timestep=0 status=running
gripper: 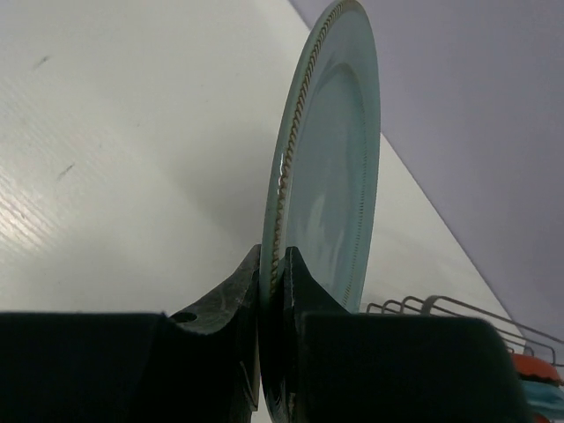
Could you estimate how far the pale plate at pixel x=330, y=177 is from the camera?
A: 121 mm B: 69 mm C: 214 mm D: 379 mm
C
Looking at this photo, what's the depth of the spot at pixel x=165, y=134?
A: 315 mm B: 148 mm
A
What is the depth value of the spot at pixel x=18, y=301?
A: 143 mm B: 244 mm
B
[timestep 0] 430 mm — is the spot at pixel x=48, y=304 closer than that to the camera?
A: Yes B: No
A
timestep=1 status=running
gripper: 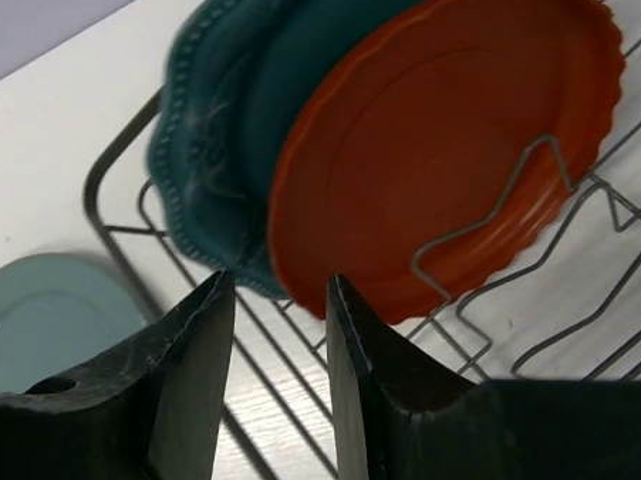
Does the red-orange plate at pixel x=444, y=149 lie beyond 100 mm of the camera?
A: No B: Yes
B
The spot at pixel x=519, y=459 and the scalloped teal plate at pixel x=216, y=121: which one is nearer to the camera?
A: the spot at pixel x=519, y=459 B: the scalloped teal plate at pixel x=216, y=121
A
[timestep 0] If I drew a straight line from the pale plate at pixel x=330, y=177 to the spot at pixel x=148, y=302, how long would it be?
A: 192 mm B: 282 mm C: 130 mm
A
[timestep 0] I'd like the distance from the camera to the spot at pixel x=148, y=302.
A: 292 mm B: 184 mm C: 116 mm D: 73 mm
A
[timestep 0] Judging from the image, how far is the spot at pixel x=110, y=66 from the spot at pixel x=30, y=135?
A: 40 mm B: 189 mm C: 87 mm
C
